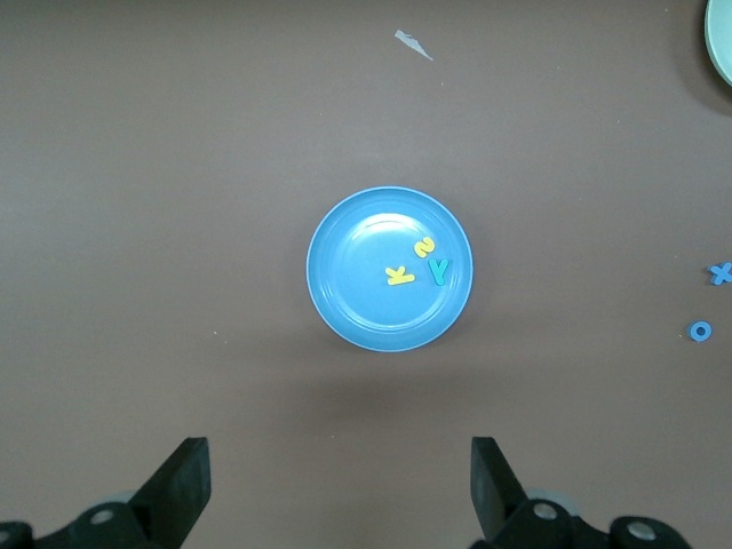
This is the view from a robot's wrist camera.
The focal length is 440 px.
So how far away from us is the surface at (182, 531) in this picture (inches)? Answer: 5.1 inches
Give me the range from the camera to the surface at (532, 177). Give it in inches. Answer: 21.0 inches
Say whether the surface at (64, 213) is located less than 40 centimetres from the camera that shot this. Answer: no
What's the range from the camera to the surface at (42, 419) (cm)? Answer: 58.2 centimetres
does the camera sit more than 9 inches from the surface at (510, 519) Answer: no
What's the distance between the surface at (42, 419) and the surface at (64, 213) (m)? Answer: 0.275 metres
